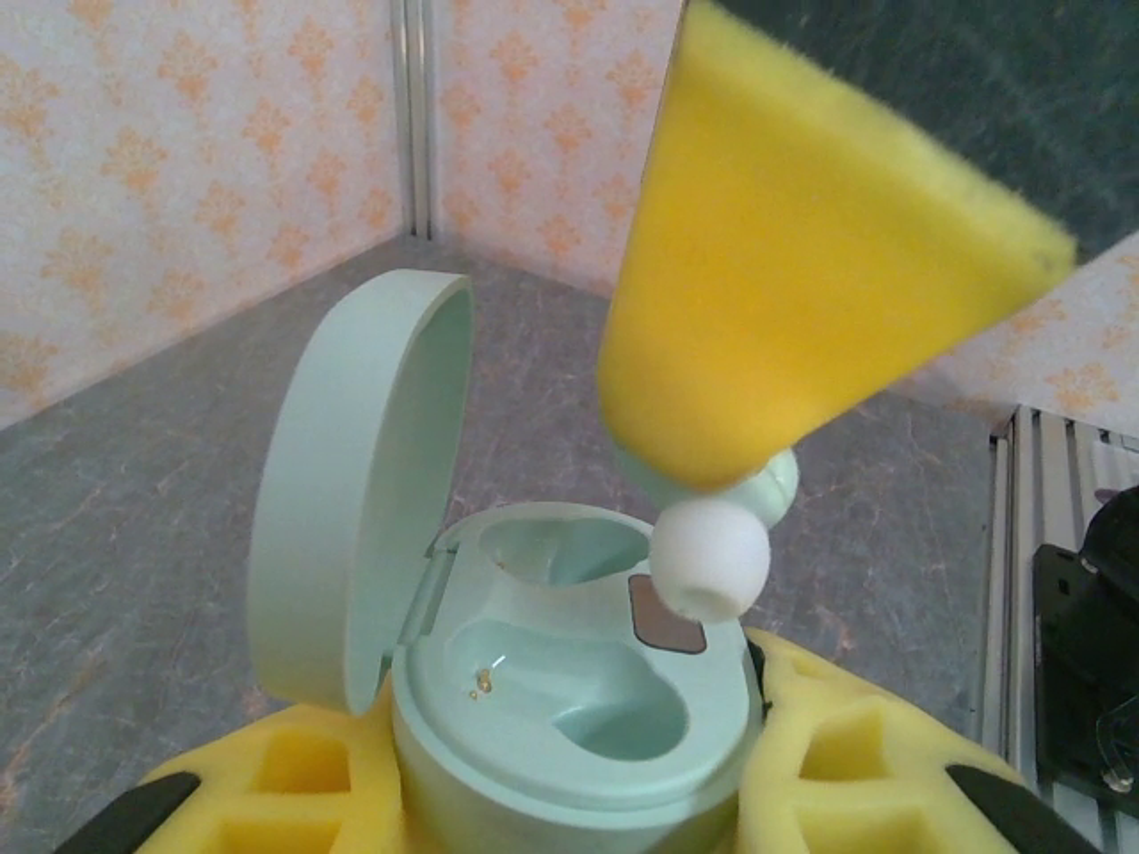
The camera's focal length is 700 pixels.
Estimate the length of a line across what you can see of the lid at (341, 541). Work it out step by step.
Physical span ≈ 4.1 cm
Edge pixels: (301, 702), (409, 270)
Apparent span = √((409 - 301)² + (702 - 270)²) = 445 px
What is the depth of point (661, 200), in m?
0.057
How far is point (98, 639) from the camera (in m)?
0.407
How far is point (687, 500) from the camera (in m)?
0.070
